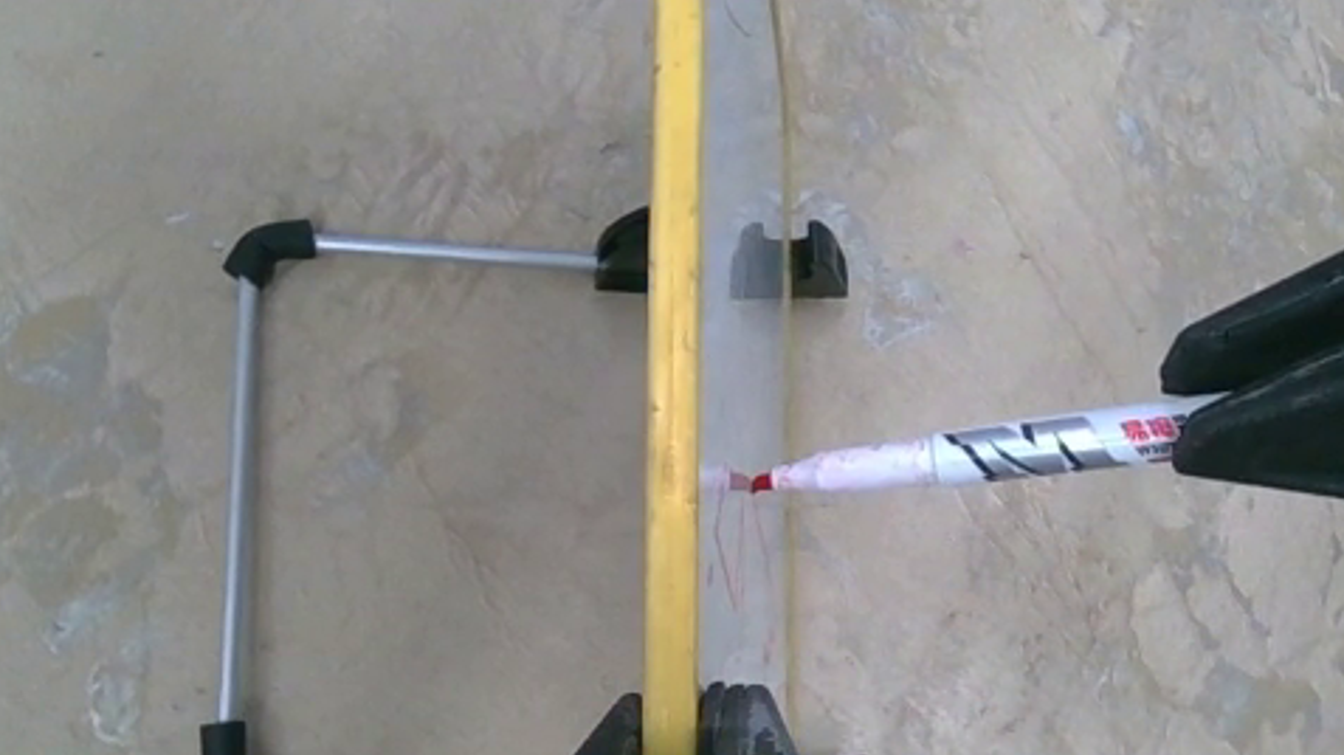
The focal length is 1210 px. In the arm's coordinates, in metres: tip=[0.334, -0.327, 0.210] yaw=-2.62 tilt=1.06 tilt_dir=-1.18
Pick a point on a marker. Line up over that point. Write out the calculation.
Marker: pixel (1097, 440)
Where the gripper would land: (564, 735)
Error right in the image ≈ 0.071 m
Error up in the image ≈ 0.046 m
Image right, in the arm's axes = (cos(yaw), sin(yaw)) = (cos(-2.62), sin(-2.62)) = (-0.867, -0.498)
Image up, in the arm's axes = (-sin(yaw), cos(yaw)) = (0.498, -0.867)
Move = error right * image right + error up * image up = 0.071 * (-0.867, -0.498) + 0.046 * (0.498, -0.867) = (-0.039, -0.075) m
Target = tip + move = (0.334, -0.327) + (-0.039, -0.075) = (0.295, -0.402) m
Length of the move = sqrt((-0.039)^2 + (-0.075)^2) = 0.085 m
Lined up already (within 0.02 m)? 0.085 >= 0.02, so no
